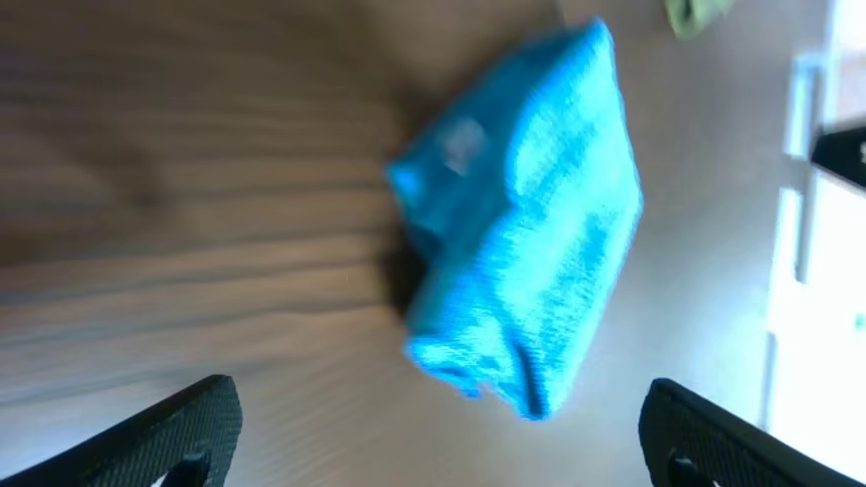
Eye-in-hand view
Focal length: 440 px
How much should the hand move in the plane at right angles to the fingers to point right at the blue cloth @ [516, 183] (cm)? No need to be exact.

Right by 3 cm, up by 2 cm.

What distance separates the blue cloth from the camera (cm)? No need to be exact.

17 cm.

